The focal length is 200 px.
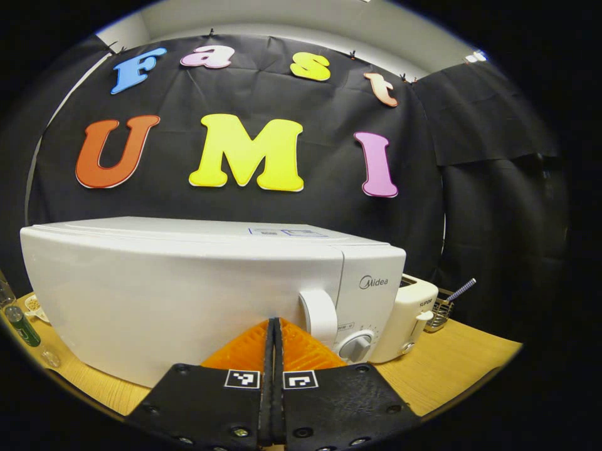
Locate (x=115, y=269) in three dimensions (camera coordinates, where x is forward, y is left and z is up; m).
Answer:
(0.086, 0.121, -0.033)

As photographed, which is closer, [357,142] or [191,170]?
[191,170]

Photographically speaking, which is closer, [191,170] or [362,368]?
[362,368]

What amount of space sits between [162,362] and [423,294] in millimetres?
324

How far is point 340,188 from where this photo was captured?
61.0cm

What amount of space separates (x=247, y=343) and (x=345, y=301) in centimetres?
8.0

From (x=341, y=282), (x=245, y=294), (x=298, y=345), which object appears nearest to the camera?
(x=298, y=345)

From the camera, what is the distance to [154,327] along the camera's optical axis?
9.7cm

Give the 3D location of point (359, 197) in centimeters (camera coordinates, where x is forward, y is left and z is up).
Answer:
(62.4, -19.1, 10.2)

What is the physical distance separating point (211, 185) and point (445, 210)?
3.103 ft

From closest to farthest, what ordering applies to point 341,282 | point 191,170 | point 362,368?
point 362,368, point 341,282, point 191,170

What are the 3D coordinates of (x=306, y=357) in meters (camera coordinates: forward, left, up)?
(0.084, -0.005, -0.079)

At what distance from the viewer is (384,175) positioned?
0.645 meters

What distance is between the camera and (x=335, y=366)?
7.6 centimetres

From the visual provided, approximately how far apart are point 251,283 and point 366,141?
707 mm

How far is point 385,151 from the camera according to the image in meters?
0.670

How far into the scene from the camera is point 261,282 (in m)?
0.121

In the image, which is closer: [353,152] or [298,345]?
[298,345]

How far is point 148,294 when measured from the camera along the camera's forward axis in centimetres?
9.6

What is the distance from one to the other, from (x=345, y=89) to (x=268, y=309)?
0.944 metres

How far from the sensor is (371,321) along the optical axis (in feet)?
0.506

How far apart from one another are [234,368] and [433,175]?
3.229ft

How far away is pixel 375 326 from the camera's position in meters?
0.157
